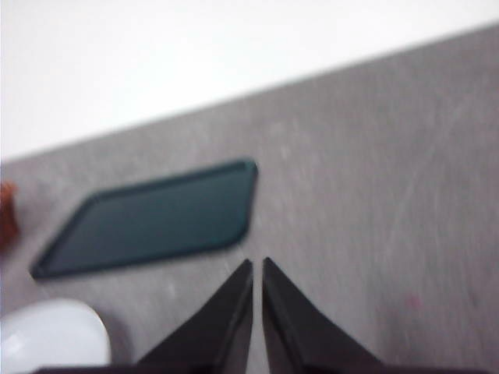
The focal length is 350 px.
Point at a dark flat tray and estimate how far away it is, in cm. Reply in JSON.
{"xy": [152, 219], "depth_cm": 42.5}
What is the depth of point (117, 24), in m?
0.661
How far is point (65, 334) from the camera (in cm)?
30.9
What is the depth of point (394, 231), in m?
0.296
